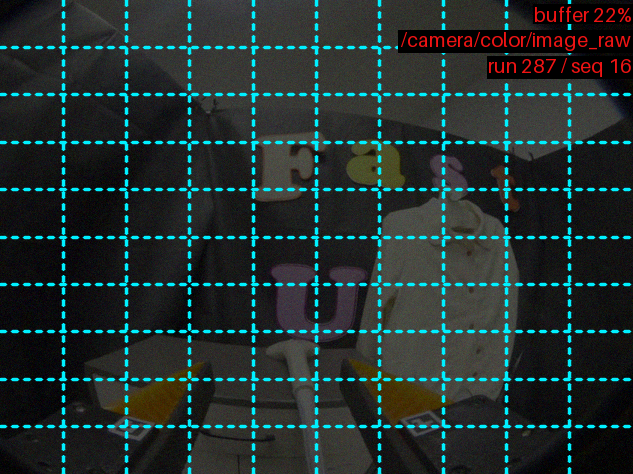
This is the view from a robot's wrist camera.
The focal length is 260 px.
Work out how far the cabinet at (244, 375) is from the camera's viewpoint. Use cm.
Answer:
37.0 cm
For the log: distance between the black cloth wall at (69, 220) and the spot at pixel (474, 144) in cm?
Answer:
164.3 cm
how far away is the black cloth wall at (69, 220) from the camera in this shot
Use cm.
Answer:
35.9 cm
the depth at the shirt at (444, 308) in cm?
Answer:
49.6 cm
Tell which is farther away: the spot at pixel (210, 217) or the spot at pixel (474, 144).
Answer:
The spot at pixel (474, 144)
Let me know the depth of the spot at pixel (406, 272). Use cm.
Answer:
51.7 cm
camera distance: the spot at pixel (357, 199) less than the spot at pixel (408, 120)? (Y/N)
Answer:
Y
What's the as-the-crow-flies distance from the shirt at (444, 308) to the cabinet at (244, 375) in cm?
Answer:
42.7 cm
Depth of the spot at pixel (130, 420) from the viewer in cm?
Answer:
5.6 cm
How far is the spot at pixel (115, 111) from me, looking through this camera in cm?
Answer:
43.0 cm
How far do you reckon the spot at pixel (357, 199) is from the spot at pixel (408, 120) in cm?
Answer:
220.5 cm
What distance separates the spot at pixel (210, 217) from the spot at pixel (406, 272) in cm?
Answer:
62.0 cm
